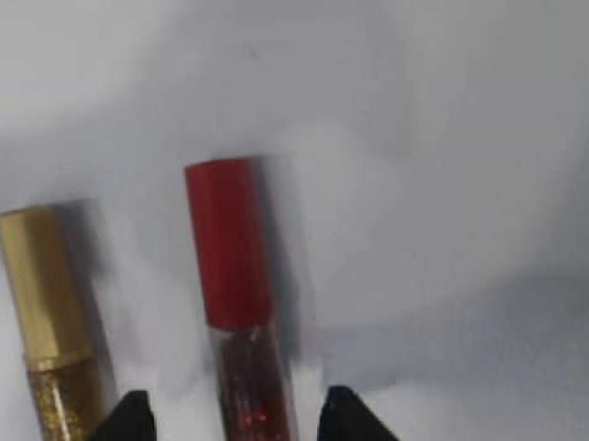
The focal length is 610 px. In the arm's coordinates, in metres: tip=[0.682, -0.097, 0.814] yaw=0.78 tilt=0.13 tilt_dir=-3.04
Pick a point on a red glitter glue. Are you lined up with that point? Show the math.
Red glitter glue: pixel (260, 439)
Going straight down, the gripper lands at: (233, 398)
Gap right in the image ≈ 0.006 m
Gap up in the image ≈ -0.008 m
Image right, in the arm's axes = (cos(yaw), sin(yaw)) = (cos(0.78), sin(0.78)) = (0.711, 0.703)
Image up, in the arm's axes = (-sin(yaw), cos(yaw)) = (-0.703, 0.711)
Move = gap right × image right + gap up × image up = 0.006 × (0.711, 0.703) + (-0.008) × (-0.703, 0.711) = (0.010, -0.001) m
Goal = tip + move = (0.682, -0.097) + (0.010, -0.001) = (0.692, -0.098) m
Length of the move = √(0.010² + (-0.001)²) = 0.010 m
Lined up (within 0.02 m)? 0.010 < 0.02, so yes
